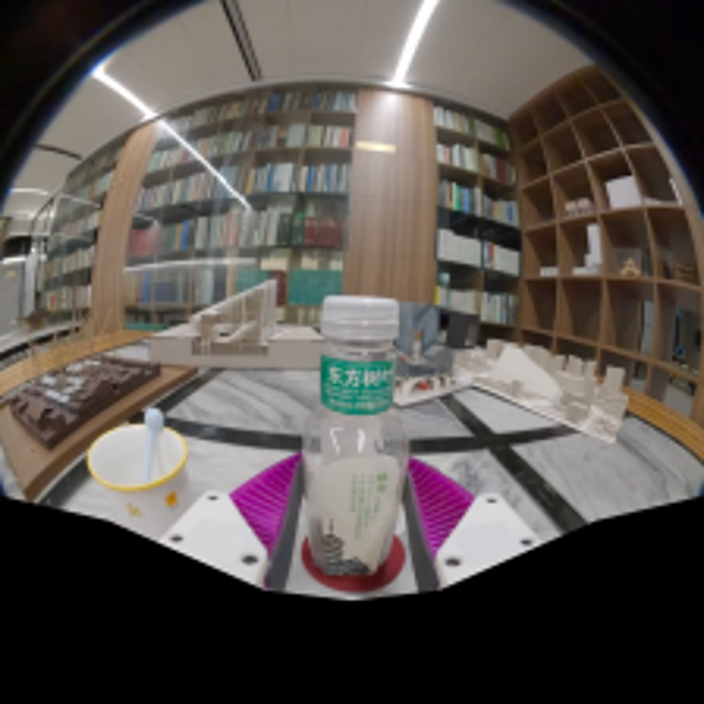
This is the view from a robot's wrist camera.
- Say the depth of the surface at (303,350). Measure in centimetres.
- Around 76.5 cm.
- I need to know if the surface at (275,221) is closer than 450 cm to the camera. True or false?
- true
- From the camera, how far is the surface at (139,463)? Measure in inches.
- 6.5 in or so.
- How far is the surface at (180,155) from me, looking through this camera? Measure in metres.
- It's 1.767 m away.
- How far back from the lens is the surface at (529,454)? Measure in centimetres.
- Around 34.7 cm.
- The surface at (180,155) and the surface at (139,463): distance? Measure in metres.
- Roughly 3.042 m in a straight line.
